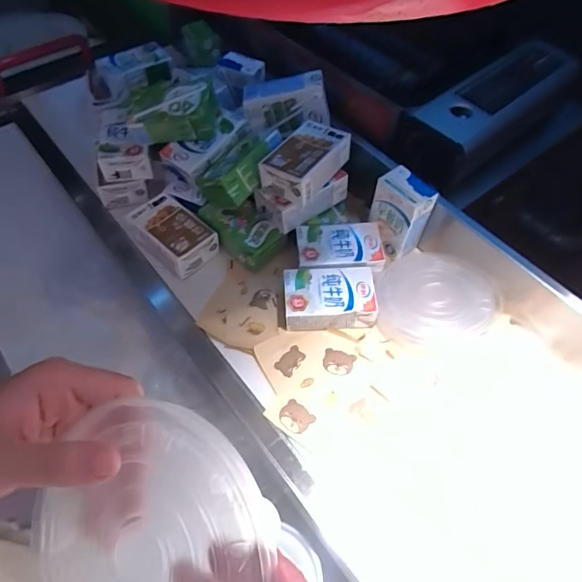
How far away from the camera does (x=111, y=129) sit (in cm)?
61.7

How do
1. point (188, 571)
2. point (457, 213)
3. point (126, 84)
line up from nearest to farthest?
point (188, 571)
point (457, 213)
point (126, 84)

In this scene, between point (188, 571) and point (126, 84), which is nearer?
point (188, 571)

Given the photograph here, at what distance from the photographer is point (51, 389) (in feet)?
0.741

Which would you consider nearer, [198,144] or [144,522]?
[144,522]

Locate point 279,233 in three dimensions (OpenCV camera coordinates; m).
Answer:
(-0.015, -0.075, 0.585)

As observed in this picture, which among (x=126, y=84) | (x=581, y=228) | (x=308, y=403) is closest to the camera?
(x=308, y=403)

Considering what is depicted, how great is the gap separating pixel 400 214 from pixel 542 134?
333 mm

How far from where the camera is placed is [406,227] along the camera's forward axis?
21.71 inches

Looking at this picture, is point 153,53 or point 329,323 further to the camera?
point 153,53

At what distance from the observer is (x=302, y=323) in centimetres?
53.0

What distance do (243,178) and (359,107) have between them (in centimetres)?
22.5

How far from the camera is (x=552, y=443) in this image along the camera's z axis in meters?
0.558

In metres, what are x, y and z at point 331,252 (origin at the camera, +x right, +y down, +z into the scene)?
(0.051, -0.048, 0.564)

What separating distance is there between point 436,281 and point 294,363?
0.198m

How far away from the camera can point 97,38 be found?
1.178m

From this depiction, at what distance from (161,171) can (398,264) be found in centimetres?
37.1

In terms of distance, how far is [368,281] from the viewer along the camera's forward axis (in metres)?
0.539

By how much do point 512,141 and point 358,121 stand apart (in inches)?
8.82

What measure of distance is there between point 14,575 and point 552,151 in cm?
142.5

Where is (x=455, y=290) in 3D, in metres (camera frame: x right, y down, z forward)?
(0.194, -0.001, 0.530)

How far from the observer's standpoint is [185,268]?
1.885 ft

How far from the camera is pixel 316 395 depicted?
1.646 feet
